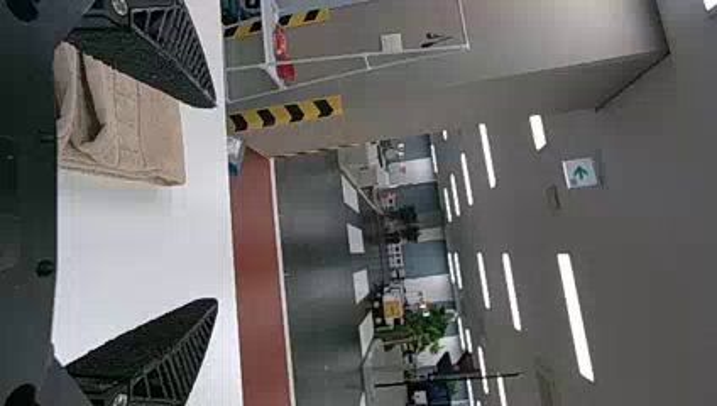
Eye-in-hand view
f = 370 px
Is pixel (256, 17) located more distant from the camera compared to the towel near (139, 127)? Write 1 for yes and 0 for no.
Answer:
1
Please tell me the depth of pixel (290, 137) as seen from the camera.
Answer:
~271.9cm
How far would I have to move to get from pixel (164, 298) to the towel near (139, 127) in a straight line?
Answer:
~20.6cm
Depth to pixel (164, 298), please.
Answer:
~44.5cm
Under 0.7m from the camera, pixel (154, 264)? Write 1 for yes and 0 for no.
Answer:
1
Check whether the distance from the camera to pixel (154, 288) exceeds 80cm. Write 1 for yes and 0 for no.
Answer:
0
